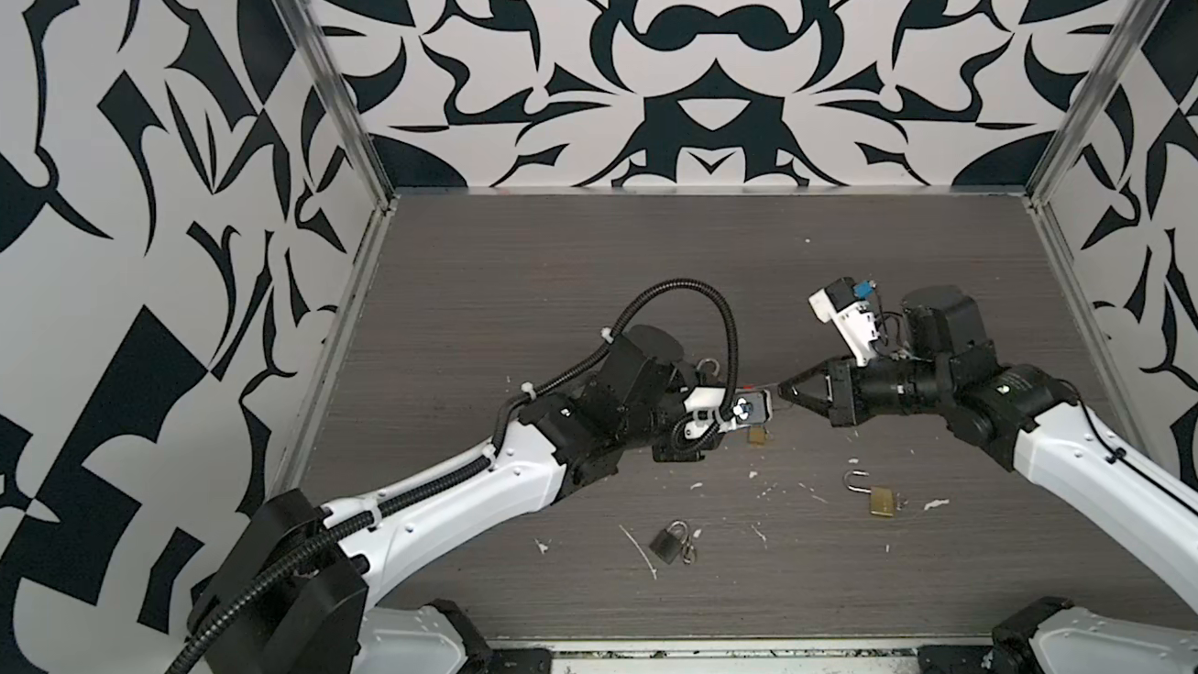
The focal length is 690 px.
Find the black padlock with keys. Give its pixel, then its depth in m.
(674, 544), 0.850 m
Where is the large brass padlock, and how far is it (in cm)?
(882, 500), 88.2 cm
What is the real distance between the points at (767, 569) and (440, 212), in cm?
81.7
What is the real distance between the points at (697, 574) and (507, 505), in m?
0.380
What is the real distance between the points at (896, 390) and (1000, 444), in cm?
11.5
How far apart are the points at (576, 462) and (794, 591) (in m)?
0.403
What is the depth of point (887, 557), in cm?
85.1
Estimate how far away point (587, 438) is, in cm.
59.4
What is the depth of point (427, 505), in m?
0.484
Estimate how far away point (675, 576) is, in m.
0.835
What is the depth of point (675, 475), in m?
0.911
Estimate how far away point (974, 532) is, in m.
0.869
